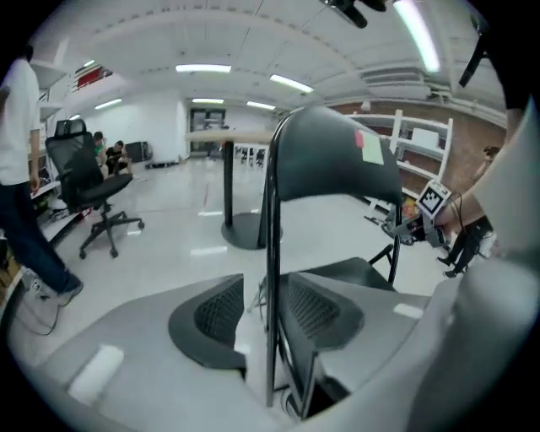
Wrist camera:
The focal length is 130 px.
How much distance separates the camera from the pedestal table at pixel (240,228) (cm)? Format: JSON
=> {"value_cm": 118}
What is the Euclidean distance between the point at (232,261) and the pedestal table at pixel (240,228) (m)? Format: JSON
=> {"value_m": 0.40}
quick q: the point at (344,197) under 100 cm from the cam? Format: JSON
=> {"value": false}
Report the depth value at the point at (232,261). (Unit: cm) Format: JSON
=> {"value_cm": 84}
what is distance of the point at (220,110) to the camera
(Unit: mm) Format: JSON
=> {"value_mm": 5417}
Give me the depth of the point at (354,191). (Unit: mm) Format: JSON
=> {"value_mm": 254}
